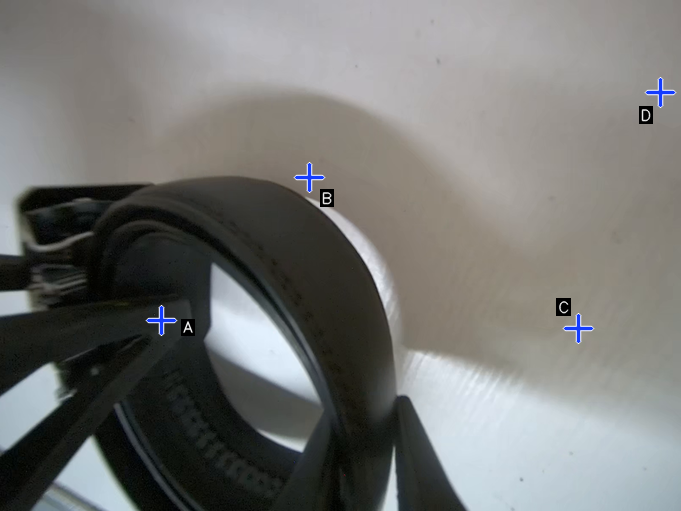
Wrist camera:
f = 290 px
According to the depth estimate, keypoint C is 9.5 cm from the camera.
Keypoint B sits 10.6 cm from the camera.
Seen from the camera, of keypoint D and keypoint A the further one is keypoint A.
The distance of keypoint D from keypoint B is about 10.6 cm.
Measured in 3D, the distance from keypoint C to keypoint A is 15.2 cm.
